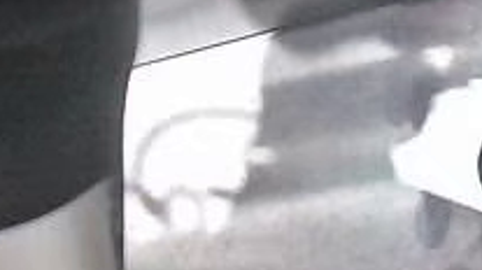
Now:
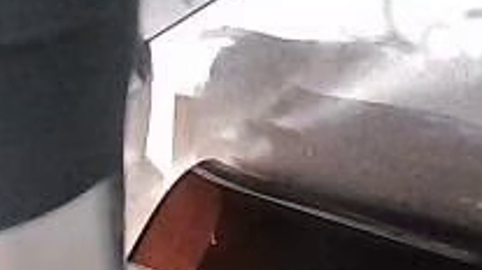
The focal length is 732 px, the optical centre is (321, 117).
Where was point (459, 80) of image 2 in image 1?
[177, 267]
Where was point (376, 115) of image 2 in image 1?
out of view
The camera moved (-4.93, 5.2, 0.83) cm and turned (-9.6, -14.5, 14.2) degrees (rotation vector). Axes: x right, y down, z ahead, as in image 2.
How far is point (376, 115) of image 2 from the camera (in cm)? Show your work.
Same point in image 1: out of view, so can't triangulate
Depth by eye ≈ 57.3 cm
